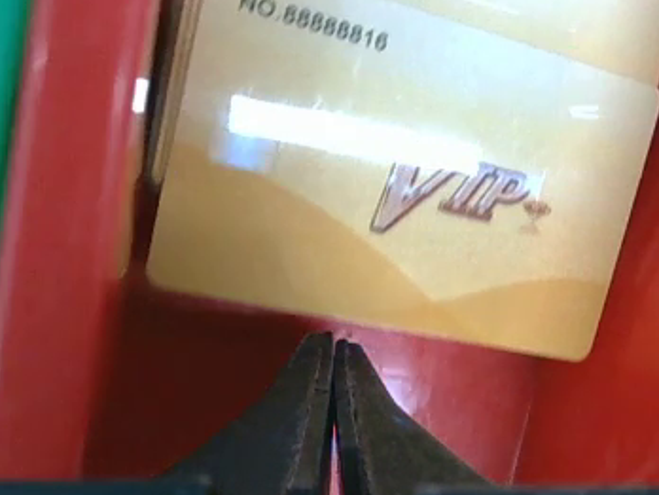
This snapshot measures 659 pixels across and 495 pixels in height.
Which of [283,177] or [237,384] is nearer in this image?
[283,177]

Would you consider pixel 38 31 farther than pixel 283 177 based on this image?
No

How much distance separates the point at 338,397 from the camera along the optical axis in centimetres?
11.2

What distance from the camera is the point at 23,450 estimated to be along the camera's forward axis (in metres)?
0.079

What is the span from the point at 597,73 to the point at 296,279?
0.211ft

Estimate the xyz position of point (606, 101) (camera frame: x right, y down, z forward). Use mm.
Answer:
(50, -26, 132)

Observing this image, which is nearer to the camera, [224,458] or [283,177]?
[224,458]

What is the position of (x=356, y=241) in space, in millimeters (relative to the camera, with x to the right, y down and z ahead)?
(5, -1, 124)

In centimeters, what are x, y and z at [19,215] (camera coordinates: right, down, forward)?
(-3.0, -0.3, 7.3)

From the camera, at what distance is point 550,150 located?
0.131 metres

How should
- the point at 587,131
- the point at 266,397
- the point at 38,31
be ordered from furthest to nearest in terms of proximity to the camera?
the point at 587,131 > the point at 266,397 > the point at 38,31

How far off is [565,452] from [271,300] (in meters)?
0.077

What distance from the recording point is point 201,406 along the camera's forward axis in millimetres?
149

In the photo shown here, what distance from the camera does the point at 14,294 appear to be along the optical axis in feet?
0.245

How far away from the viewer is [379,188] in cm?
12.4

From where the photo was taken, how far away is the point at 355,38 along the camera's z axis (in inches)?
4.69

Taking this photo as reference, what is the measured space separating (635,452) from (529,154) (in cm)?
5.9

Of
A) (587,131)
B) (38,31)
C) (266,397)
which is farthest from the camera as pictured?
(587,131)

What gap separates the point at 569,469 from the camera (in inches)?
6.07

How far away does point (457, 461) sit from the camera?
0.085 metres

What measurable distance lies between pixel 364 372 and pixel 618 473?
60mm

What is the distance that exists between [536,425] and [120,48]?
130 mm
